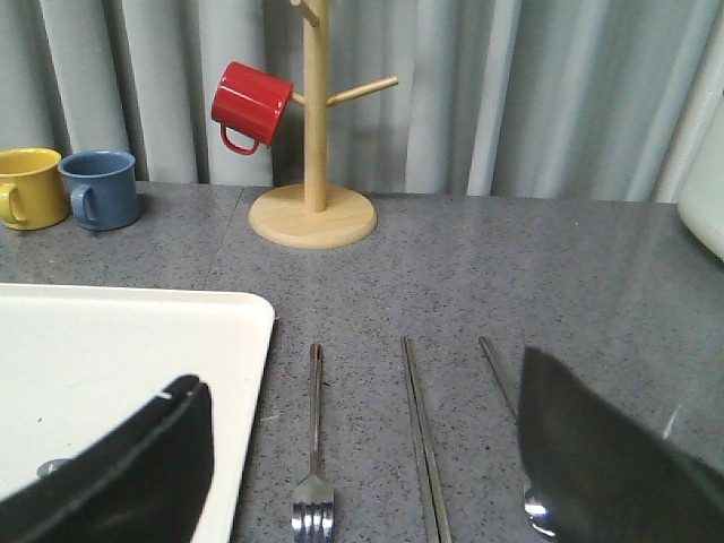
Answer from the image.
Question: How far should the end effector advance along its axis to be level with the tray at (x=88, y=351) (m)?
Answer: Estimated 0.292 metres.

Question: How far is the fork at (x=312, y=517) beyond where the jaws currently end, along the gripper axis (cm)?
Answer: Roughly 15.6 centimetres ahead of the tips.

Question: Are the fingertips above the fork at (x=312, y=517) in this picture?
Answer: Yes.

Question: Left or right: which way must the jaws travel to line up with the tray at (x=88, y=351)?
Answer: From what I can see, left.

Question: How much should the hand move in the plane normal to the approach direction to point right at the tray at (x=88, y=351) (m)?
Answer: Move 0.219 metres to the left and 0.154 metres down.

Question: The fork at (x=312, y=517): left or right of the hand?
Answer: The fork at (x=312, y=517)? left.

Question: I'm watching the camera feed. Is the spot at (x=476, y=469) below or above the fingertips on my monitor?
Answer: In the photo, the spot at (x=476, y=469) is below the fingertips.

